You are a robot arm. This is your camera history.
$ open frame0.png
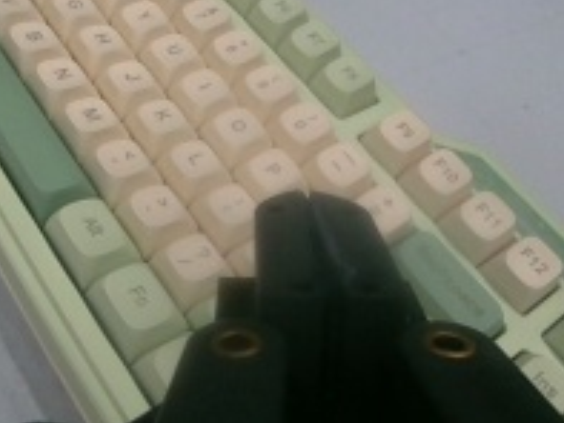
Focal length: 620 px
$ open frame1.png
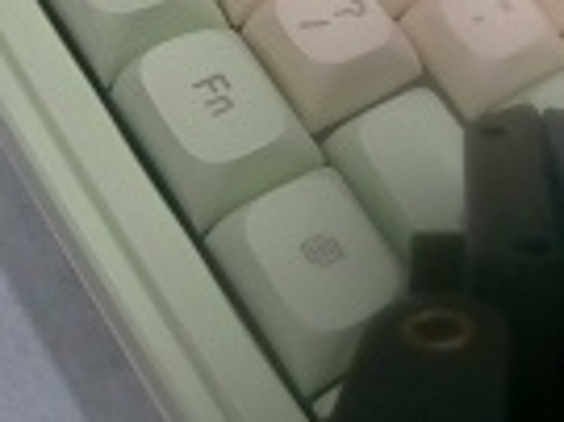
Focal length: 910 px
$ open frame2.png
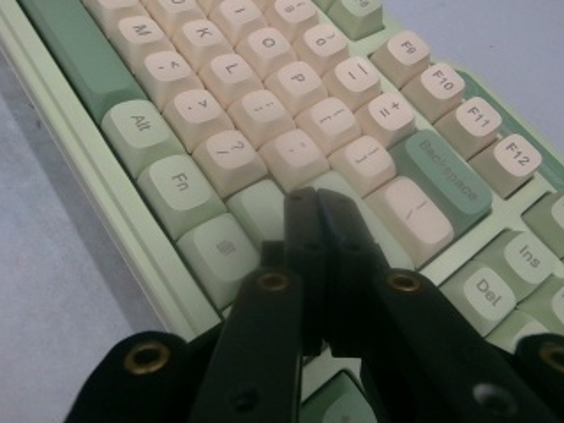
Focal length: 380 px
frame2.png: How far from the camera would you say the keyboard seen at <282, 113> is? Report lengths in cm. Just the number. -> 12.7
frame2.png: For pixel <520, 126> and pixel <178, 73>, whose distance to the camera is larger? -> pixel <520, 126>
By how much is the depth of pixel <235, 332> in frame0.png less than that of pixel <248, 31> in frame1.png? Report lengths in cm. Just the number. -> 4.6
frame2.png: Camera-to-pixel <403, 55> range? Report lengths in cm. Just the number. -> 14.5
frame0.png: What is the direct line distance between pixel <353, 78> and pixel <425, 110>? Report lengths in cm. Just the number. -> 7.5
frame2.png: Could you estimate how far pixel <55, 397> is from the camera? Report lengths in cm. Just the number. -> 10.2
